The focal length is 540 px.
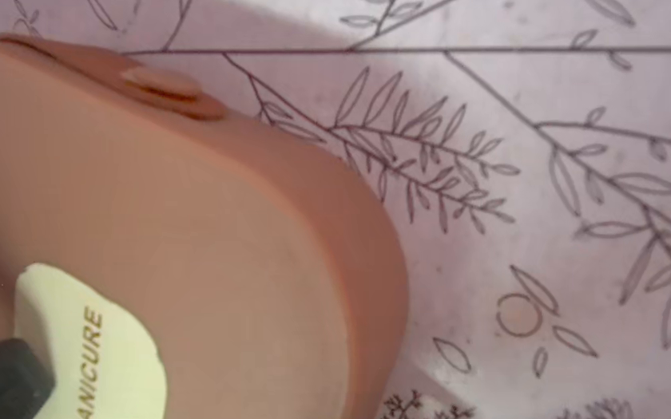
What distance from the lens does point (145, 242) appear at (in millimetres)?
88

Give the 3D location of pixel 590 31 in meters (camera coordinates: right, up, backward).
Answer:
(0.037, 0.023, -0.081)

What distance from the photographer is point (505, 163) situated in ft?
0.292

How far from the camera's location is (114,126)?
8.6 centimetres

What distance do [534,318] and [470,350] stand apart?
13 millimetres

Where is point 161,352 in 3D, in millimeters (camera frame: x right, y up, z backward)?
(-30, -23, -90)

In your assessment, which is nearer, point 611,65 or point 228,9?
point 611,65

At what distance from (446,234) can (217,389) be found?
4.6cm

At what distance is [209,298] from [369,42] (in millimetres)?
48

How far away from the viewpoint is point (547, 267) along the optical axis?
0.290 feet

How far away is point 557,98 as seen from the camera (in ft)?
0.277

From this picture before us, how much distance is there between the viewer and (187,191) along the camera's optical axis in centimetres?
8.2

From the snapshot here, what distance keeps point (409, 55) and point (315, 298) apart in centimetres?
4.2

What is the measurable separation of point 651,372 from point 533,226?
29 mm

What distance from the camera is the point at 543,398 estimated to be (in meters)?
0.092

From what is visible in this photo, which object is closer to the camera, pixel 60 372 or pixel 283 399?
pixel 283 399

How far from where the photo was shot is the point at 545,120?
8.5 centimetres

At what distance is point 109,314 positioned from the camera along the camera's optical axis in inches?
3.70

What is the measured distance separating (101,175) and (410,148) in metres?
0.052

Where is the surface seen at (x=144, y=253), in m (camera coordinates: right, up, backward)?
(-0.031, -0.007, -0.088)
